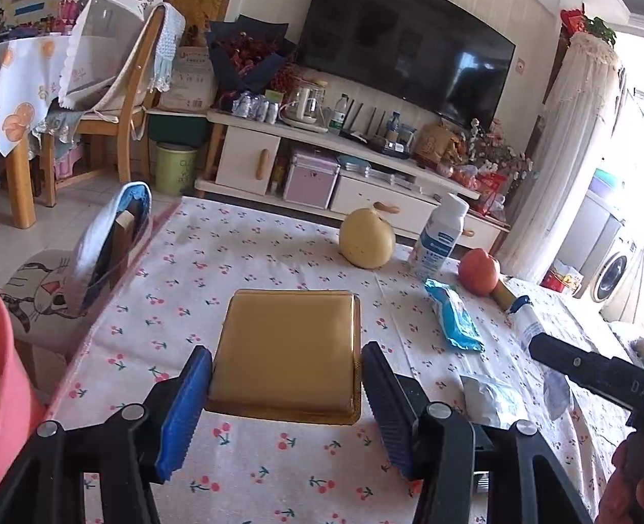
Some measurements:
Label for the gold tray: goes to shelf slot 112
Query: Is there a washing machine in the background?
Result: Yes, on the right.
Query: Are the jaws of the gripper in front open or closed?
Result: They are open.
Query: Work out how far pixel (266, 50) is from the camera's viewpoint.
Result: 1174 mm.
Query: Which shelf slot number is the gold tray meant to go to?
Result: The gold tray should go to shelf slot 112.
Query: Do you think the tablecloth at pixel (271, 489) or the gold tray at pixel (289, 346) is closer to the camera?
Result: The gold tray.
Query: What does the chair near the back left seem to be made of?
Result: The chair's frame seems to be made of wood.
